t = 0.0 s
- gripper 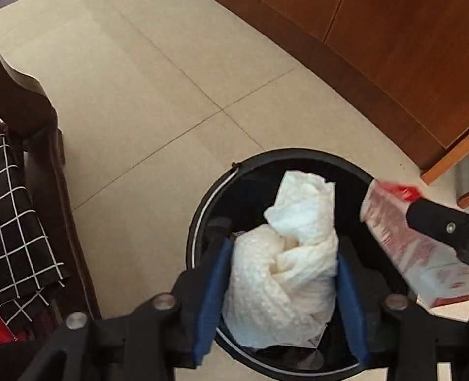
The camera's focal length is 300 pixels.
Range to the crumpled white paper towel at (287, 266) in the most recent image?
10.0 centimeters.
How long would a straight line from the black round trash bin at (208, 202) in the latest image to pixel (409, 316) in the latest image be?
23.3 centimeters.
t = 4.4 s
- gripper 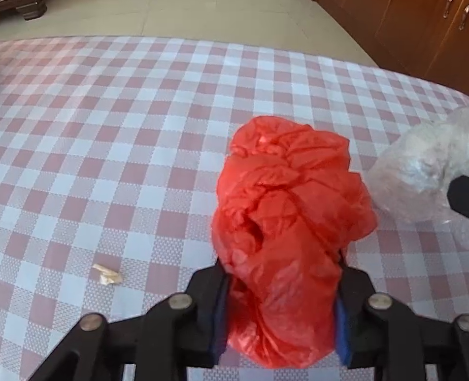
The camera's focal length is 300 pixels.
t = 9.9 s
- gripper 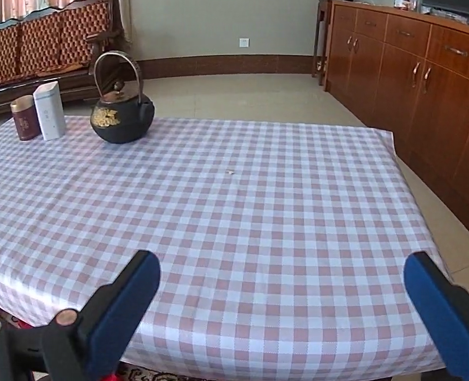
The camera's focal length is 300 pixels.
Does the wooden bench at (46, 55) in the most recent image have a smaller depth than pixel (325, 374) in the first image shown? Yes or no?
No.
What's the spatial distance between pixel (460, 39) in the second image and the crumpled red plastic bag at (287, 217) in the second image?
108.6 centimeters.
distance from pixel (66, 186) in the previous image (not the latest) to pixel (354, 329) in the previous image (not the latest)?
16.3 centimeters.
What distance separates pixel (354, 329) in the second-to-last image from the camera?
7.0 centimeters.
